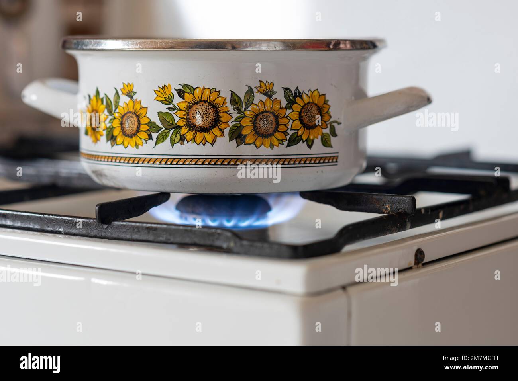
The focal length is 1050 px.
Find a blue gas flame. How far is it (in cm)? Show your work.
Position in the image: (236, 218)
Edge pixels: (154, 216), (303, 205)
Size in the image = sqrt((303 - 154)**2 + (216 - 205)**2) = 149 px
Physical size ~ 11.1 cm
Depth = focal length * physical size / size in the image = 1050 * 11.1 / 149 = 78.2 cm
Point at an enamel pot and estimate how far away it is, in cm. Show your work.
Position in the image: (220, 112)
Edge pixels: (25, 99), (429, 102)
Size in the image = sqrt((429 - 25)**2 + (102 - 99)**2) = 404 px
Physical size ~ 27.0 cm
Depth = focal length * physical size / size in the image = 1050 * 27.0 / 404 = 70.2 cm
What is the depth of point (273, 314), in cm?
62.2
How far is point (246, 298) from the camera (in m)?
0.630
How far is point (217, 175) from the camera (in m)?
0.694
